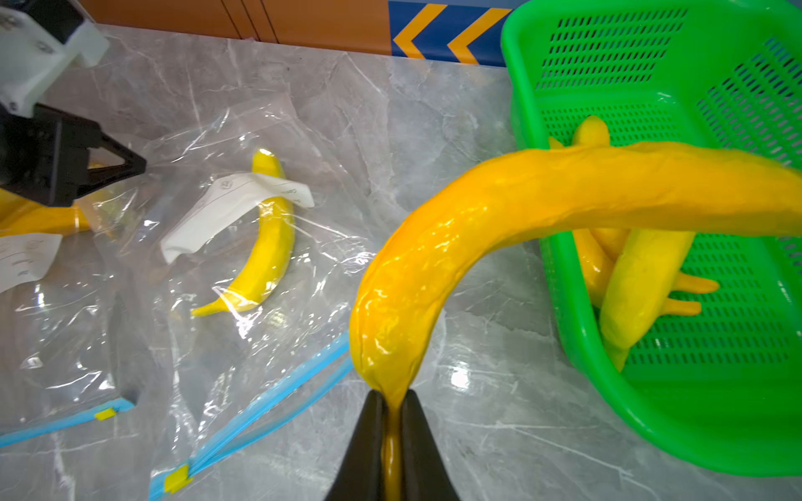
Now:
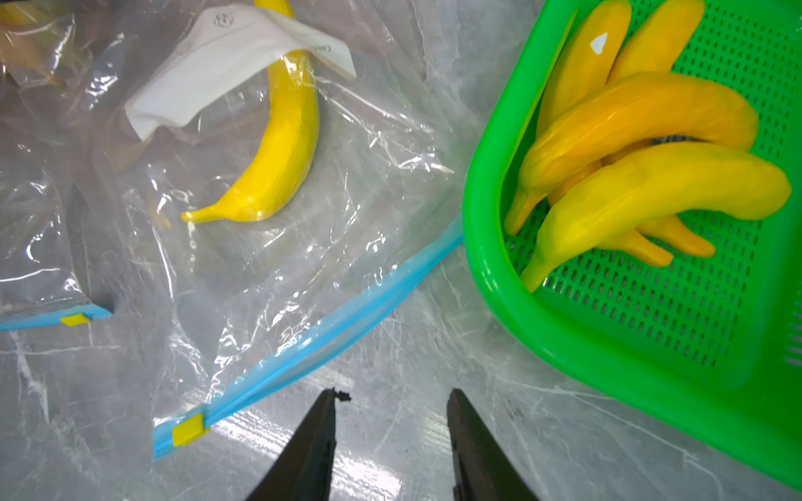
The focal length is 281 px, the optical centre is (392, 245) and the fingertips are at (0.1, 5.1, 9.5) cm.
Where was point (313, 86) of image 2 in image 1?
[280, 217]
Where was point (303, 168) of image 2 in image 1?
[281, 268]
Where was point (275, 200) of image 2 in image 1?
[258, 294]
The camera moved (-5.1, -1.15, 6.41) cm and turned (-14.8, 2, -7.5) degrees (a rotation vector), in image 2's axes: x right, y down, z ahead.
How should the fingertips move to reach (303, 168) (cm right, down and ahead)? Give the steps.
Match in image 1: (281, 268)
Lens distortion: small
With the camera's turn undone = (281, 268) rotated by (14.8, -2, 7.5) degrees = (270, 179)
Parallax in x = 270 - 303 = -33 px
Pixels from centre = 270 - 392 = -122 px
Depth = (focal length * move right - pixels from centre * move ahead) / parallax = (281 * (-5.1) - (-122) * 6.41) / (-33) = (-1433.1 - (-782.02)) / (-33) = -651.08 / (-33) = 19.7 cm
Right of the camera: about -6.2 cm
Down from the camera: about -5.0 cm
From the fingertips = (right, down, depth) - fingertips = (-6.2, -5.0, 19.7) - (0.1, 5.1, 9.5) = (-6.3, -10.1, 10.2) cm
Between the fingers? no
